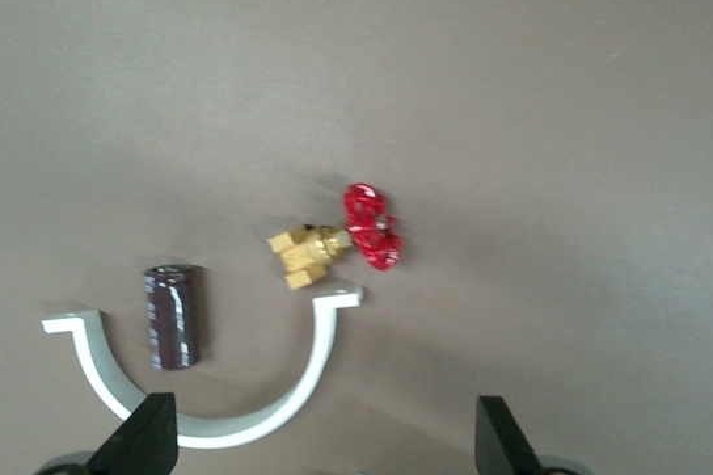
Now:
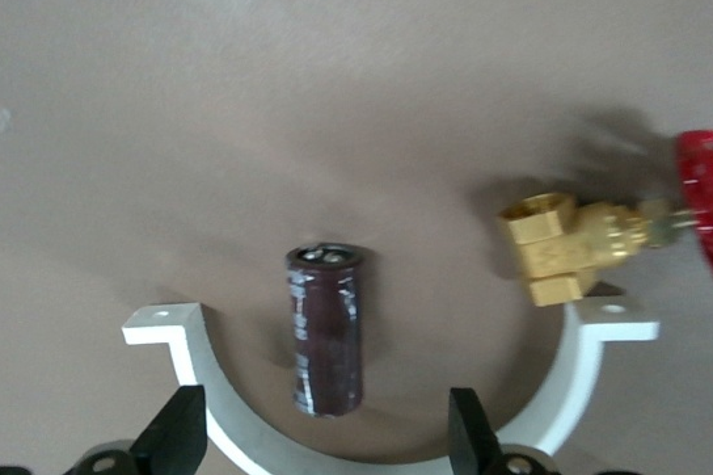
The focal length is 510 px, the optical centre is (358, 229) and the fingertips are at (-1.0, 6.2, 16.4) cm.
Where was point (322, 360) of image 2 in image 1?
[166, 332]
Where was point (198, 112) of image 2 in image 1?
[94, 188]
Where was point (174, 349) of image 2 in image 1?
[76, 335]
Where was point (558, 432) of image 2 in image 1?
[313, 371]
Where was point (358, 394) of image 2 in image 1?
[192, 356]
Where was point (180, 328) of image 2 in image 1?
[80, 320]
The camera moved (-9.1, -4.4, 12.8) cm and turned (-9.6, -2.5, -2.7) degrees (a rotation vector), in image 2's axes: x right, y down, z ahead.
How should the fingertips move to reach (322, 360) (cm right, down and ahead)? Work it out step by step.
Same point in image 1: (166, 332)
Lens distortion: small
Without the rotation = (166, 332) rotated by (9.6, 2.5, 2.7) degrees = (192, 236)
Parallax in x = 192 - 322 = -130 px
Pixels from centre = 192 - 358 = -166 px
Depth = (focal length · move right - pixels from centre · move ahead) / parallax = (510 · (-9.1) - (-166) · 12.8) / (-130) = (-4641 - (-2124.8)) / (-130) = -2516.2 / (-130) = 19.4 cm
Right of the camera = (x - centre x) · depth / focal length = (322 - 358) · 19.4 / 510 = -1.4 cm
Down from the camera = (y - centre y) · depth / focal length = (360 - 229) · 19.4 / 510 = 5.0 cm
Offset = (right, down, depth) - fingertips = (-1.4, 5.0, 19.4) - (-1.0, 6.2, 16.4) = (-0.4, -1.2, 3.0) cm
Would the fingertips close on that exact spot? no
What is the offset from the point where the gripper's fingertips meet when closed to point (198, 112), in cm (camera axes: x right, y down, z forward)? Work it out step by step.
Same point in image 1: (94, 188)
Lens distortion: small
Without the rotation = (94, 188) rotated by (9.6, 2.5, 2.7) degrees = (119, 90)
Parallax in x = 119 - 198 = -79 px
Pixels from centre = 119 - 358 = -239 px
Depth = (focal length · move right - pixels from centre · move ahead) / parallax = (510 · (-9.1) - (-239) · 12.8) / (-79) = (-4641 - (-3059.2)) / (-79) = -1581.8 / (-79) = 20.0 cm
Right of the camera = (x - centre x) · depth / focal length = (198 - 358) · 20.0 / 510 = -6.3 cm
Down from the camera = (y - centre y) · depth / focal length = (112 - 229) · 20.0 / 510 = -4.6 cm
Offset = (right, down, depth) - fingertips = (-6.3, -4.6, 20.0) - (-1.0, 6.2, 16.4) = (-5.3, -10.8, 3.6) cm
Would the fingertips close on that exact spot? no
